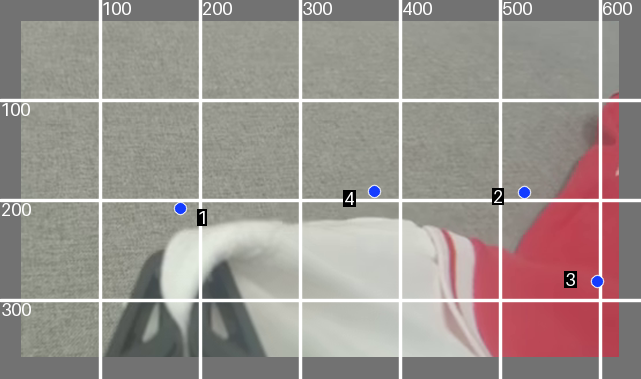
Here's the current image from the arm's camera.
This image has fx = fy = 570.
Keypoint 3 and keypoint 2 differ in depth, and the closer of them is keypoint 3.
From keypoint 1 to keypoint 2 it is 0.184 m.
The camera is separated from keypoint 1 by 0.241 m.
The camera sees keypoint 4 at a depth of 0.288 m.
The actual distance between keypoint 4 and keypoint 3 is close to 0.106 m.
